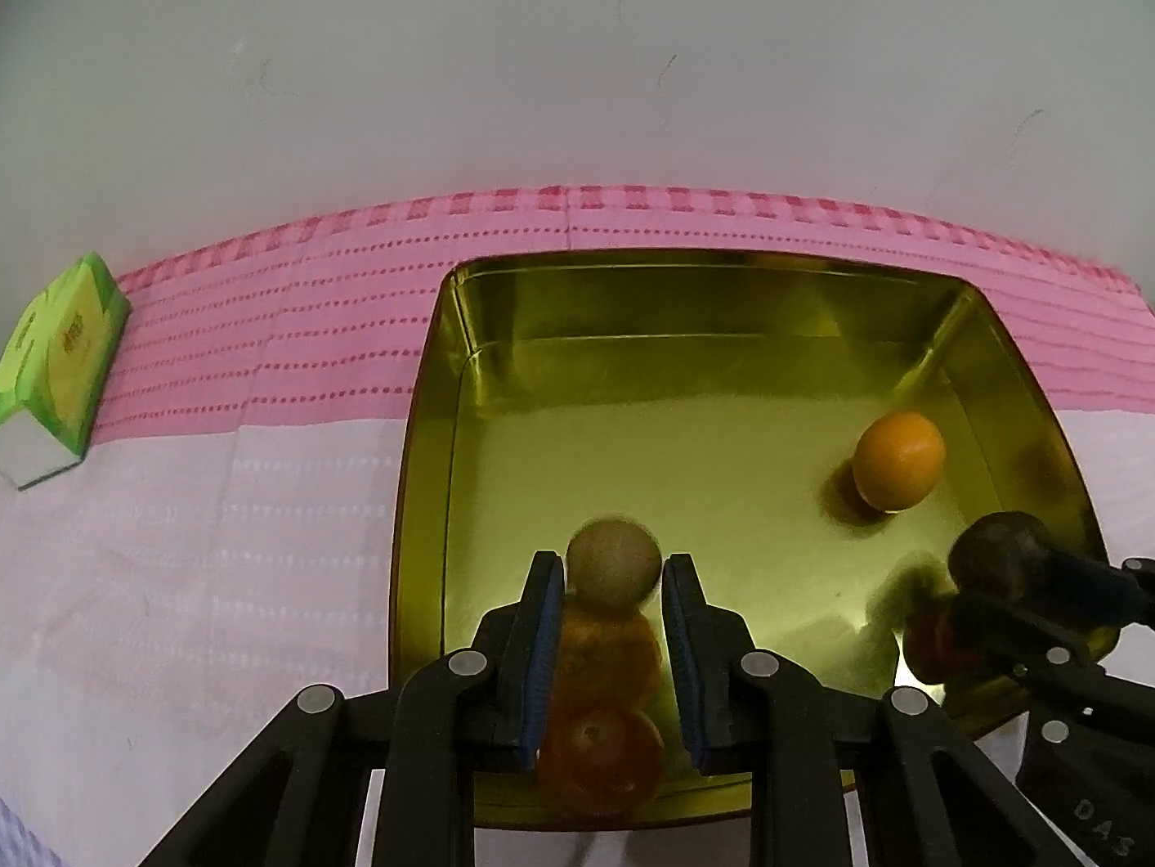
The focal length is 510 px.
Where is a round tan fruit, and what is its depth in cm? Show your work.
Location: (613, 563)
Edge pixels: (600, 612), (624, 516)
Size in pixels = sqrt((624 - 600)^2 + (612 - 516)^2) = 99 px
Actual size: about 2.3 cm
Distance = focal length * actual size / size in pixels = 510 * 2.3 / 99 = 11.8 cm
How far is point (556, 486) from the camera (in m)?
0.178
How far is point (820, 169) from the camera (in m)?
0.264
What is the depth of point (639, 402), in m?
0.198
